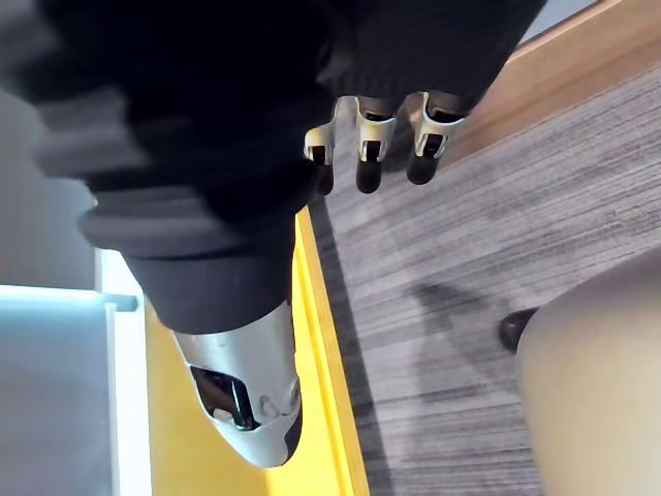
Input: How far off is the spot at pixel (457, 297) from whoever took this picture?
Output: Approx. 60.0 cm
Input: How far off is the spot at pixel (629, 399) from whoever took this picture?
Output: Approx. 9.9 cm
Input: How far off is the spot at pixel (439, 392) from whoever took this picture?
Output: Approx. 58.6 cm
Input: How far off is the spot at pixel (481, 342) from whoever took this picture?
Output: Approx. 56.7 cm
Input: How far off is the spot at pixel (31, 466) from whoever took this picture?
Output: Approx. 72.0 cm
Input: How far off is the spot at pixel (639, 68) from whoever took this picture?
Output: Approx. 51.0 cm
